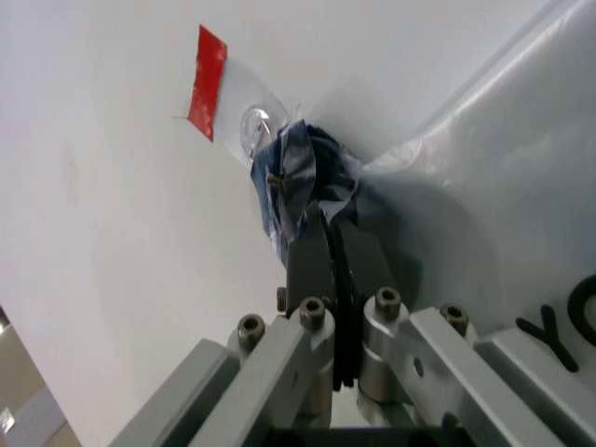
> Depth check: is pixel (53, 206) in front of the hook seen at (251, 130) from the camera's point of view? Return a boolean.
false
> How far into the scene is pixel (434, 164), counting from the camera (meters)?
roughly 0.122 m
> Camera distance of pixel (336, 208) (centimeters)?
roughly 13.4 cm
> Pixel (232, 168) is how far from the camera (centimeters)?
roughly 20.4 cm
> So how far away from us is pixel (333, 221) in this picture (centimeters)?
roughly 13.1 cm
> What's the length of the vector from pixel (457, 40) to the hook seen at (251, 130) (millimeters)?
roughly 113 mm
